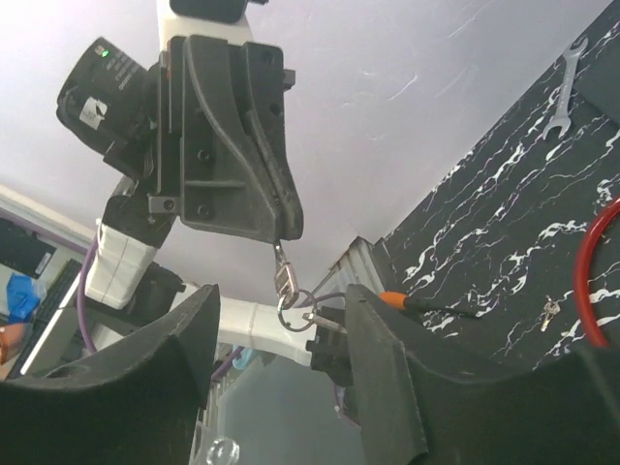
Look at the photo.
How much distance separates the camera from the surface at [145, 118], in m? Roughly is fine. 0.28 meters.
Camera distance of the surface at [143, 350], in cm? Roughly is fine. 8 centimeters.
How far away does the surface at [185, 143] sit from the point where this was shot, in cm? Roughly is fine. 22 centimeters.
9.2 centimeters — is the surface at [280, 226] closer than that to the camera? No.
